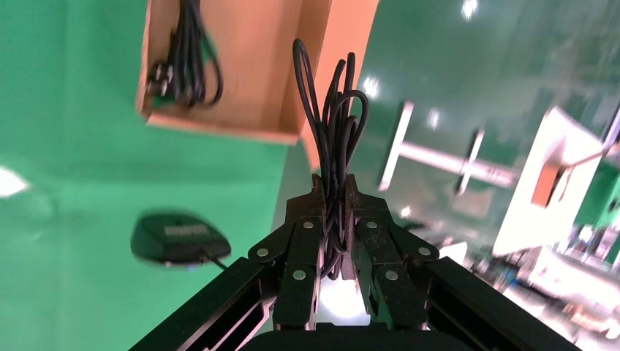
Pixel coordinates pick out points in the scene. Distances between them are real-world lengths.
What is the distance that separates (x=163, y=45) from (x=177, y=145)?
103mm

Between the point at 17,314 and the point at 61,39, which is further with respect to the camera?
the point at 17,314

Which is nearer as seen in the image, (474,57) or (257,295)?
(257,295)

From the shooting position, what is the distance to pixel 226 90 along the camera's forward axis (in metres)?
0.367

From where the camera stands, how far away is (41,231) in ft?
0.989

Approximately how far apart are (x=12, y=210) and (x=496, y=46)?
891 millimetres

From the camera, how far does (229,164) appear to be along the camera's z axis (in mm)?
398

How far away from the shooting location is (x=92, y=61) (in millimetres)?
287

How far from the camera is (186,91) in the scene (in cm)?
33.6

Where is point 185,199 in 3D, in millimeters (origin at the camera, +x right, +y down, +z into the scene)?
(-150, 24, 377)

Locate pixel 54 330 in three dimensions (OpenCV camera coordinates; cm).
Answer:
(-27.1, 16.0, 33.2)

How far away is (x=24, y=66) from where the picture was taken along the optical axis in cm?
26.2

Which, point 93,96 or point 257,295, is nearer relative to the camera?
point 257,295

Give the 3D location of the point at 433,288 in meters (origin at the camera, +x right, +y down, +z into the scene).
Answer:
(0.036, 0.032, 0.093)

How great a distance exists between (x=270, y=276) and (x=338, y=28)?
421 mm

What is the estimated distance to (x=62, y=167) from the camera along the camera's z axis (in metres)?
0.297

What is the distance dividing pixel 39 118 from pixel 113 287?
0.192 meters

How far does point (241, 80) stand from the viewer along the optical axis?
0.374m

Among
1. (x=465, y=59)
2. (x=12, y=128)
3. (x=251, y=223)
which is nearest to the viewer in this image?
(x=12, y=128)

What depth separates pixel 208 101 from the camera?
359 mm

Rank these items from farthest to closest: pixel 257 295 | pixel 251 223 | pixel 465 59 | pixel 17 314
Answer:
pixel 465 59, pixel 251 223, pixel 17 314, pixel 257 295

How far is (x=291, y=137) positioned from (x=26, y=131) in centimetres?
26.2

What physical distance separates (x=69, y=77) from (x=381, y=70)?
422 mm
